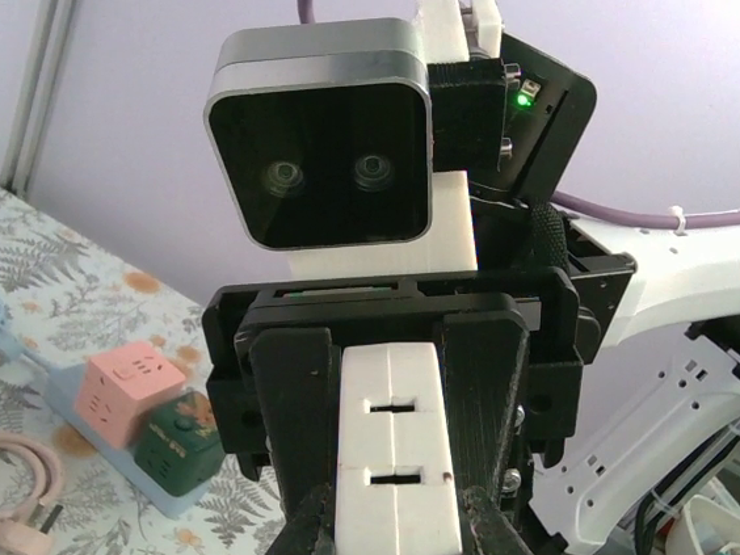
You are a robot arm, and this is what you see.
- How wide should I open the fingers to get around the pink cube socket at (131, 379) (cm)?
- 8.2 centimeters wide.
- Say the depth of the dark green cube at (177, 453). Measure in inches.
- Close to 17.4 inches.
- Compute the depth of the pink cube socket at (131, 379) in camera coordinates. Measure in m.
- Looks like 0.464 meters.
